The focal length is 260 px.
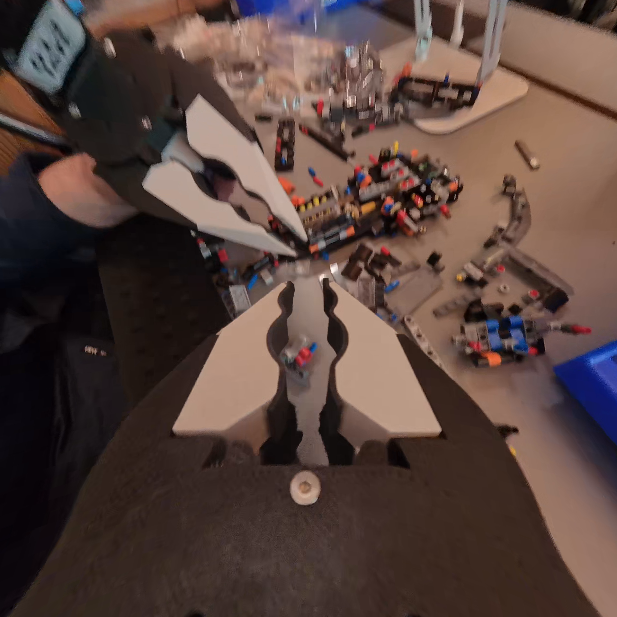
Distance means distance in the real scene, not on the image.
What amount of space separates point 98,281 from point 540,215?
544 millimetres

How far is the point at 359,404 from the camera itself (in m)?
0.07

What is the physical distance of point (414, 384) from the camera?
76 mm

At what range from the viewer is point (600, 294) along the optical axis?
21.8 cm

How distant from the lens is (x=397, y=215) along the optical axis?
0.25 meters

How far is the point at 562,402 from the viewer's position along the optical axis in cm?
18.8

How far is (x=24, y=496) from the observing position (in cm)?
27.9

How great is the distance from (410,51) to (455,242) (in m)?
0.38

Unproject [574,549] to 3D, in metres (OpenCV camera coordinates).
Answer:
(0.159, 0.144, 0.155)

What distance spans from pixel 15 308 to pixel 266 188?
1.248 feet

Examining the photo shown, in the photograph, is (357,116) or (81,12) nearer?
(357,116)

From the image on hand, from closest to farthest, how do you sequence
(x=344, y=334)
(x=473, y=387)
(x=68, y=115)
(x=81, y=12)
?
(x=344, y=334) → (x=68, y=115) → (x=473, y=387) → (x=81, y=12)

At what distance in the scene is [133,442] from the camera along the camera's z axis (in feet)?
0.20

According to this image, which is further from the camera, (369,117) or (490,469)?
(369,117)

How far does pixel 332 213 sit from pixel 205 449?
233mm

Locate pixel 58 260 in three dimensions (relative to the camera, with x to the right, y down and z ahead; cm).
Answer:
(-30.9, -5.9, 32.0)

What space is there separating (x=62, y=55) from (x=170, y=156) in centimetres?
6.1

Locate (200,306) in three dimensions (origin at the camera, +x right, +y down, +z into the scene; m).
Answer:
(-0.097, -0.002, 0.232)

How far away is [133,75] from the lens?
5.80 inches

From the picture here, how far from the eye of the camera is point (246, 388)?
0.07 metres

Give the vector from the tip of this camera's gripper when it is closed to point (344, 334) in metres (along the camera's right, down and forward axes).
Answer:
(0.013, 0.024, -0.058)

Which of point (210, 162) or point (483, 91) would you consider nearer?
point (210, 162)

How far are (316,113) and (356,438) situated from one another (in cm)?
42.9

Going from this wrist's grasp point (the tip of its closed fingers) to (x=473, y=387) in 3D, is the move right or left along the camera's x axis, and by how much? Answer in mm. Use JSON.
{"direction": "right", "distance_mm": 126}

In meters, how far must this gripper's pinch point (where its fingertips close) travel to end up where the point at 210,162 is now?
0.10

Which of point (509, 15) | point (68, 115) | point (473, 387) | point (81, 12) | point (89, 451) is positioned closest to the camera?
point (68, 115)

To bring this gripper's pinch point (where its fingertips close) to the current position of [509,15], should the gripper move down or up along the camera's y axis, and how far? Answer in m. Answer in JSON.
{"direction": "up", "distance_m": 0.483}
